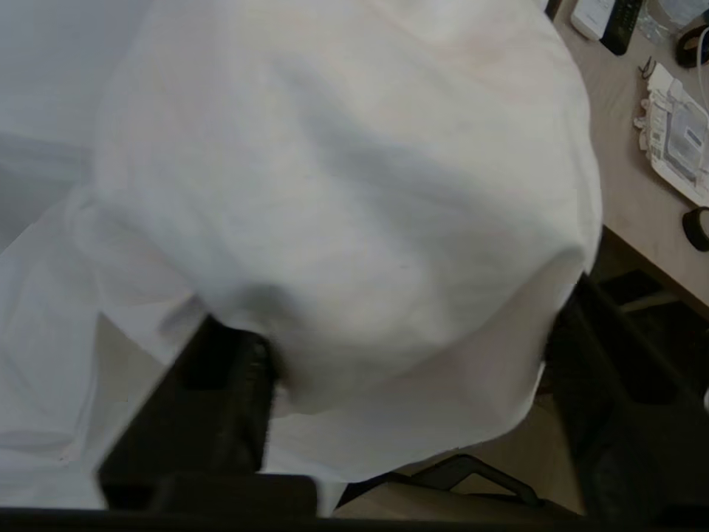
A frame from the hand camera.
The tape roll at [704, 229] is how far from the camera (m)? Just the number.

0.573

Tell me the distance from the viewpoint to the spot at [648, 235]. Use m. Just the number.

0.555

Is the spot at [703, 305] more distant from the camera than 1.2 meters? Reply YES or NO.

NO

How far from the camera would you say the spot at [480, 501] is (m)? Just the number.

0.675

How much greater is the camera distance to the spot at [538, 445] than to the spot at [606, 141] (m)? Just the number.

0.419

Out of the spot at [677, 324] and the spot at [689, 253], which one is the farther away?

spot at [677, 324]

